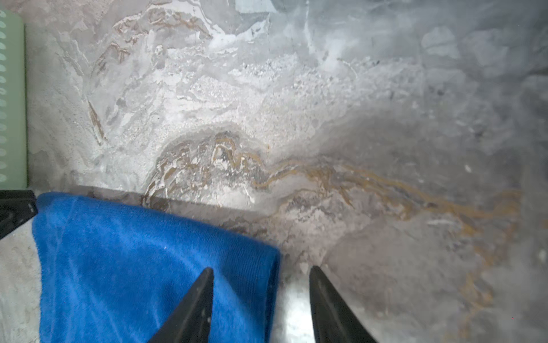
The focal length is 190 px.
1. Quick check: fingertips to the blue cloth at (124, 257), along the approach axis, how far? No need to be exact.
About 49 mm.
2. Can you see if the blue cloth is left of the fingertips? (yes/no)
Yes.
